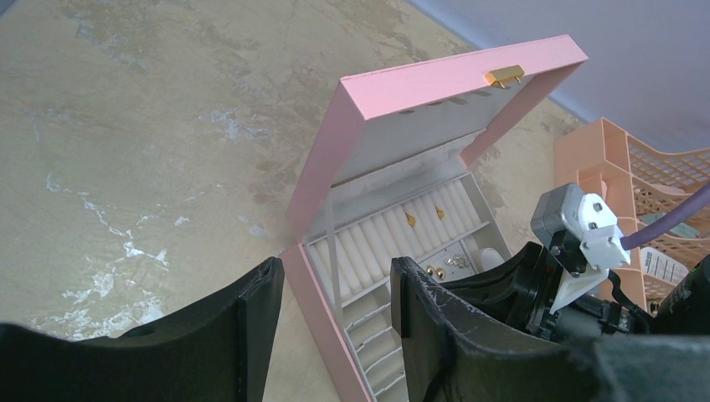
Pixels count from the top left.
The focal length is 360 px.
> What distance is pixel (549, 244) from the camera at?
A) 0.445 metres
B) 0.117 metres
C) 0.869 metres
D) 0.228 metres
D) 0.228 metres
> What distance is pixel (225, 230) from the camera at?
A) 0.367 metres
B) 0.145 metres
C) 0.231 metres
A) 0.367 metres
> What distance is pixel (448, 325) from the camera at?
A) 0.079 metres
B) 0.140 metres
A) 0.079 metres
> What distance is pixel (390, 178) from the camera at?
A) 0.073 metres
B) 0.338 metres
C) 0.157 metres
B) 0.338 metres
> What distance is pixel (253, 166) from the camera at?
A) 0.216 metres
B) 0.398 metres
B) 0.398 metres
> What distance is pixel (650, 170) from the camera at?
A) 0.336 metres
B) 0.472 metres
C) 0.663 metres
C) 0.663 metres
